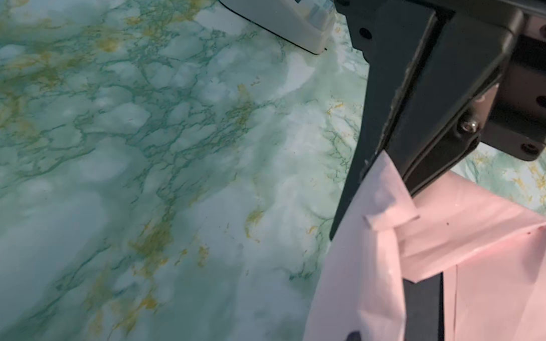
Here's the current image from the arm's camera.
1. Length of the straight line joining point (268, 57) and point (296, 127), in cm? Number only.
8.4
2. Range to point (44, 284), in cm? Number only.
21.6
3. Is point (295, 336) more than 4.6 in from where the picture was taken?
Yes.
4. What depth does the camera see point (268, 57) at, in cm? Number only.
34.9
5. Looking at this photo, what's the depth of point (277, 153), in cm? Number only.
28.9
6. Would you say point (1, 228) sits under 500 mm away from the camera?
Yes.
